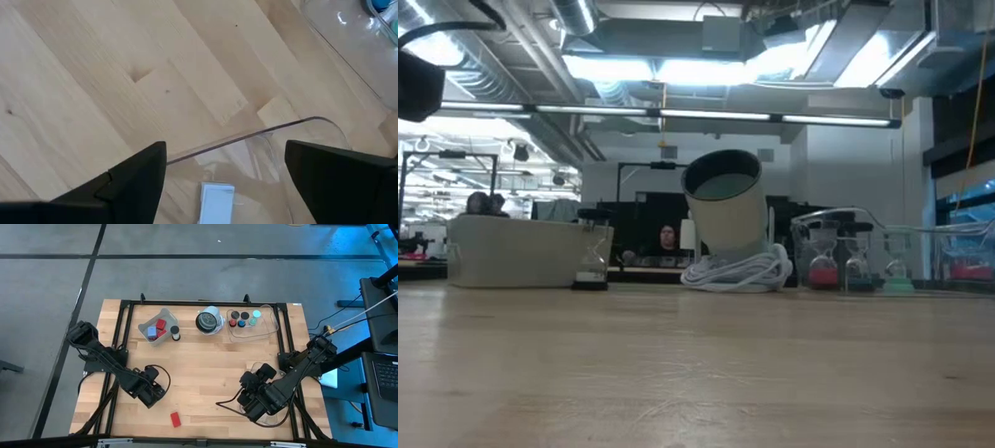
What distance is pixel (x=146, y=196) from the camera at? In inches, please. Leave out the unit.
3.2

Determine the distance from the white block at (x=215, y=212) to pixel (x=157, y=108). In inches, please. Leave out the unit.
5.0

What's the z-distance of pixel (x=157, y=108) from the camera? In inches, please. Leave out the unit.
10.6

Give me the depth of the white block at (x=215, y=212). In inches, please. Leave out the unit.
10.0

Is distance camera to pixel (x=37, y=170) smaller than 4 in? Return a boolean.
False

